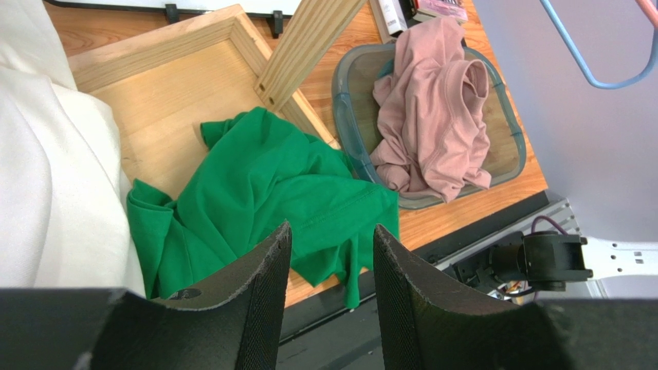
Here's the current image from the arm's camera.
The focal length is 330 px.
The white t-shirt located at (46, 154) lies roughly 208 mm from the fingertips.
